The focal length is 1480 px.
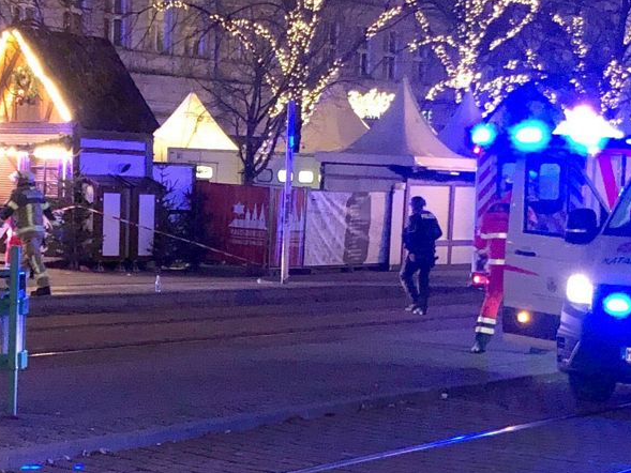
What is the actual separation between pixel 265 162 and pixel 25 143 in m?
7.32

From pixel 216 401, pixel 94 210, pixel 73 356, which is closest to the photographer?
pixel 216 401

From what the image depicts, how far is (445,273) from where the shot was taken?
33412 millimetres

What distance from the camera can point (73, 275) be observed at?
89.1 feet

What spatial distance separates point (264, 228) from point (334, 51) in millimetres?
12767

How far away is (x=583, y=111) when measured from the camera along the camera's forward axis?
15.1 metres

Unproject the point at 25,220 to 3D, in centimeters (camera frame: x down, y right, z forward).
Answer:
(-21, -396, 2044)

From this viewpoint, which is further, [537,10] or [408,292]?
[537,10]

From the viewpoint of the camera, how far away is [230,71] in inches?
1927

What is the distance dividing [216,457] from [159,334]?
807 centimetres

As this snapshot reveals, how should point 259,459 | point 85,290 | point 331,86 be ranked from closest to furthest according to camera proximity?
point 259,459 < point 85,290 < point 331,86

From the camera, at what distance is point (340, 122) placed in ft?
121

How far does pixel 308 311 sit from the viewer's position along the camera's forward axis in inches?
887

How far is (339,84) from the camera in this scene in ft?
155

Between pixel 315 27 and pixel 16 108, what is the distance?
7231mm

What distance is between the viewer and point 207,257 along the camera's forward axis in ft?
102

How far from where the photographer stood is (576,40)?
128 feet

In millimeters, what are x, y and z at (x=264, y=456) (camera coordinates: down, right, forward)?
(1502, -350, 10094)

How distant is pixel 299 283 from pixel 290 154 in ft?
9.77

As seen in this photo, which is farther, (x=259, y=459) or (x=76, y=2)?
(x=76, y=2)

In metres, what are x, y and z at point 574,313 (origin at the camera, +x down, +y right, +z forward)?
(0.65, 2.20, 12.42)

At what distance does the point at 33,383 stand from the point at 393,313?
34.3 feet
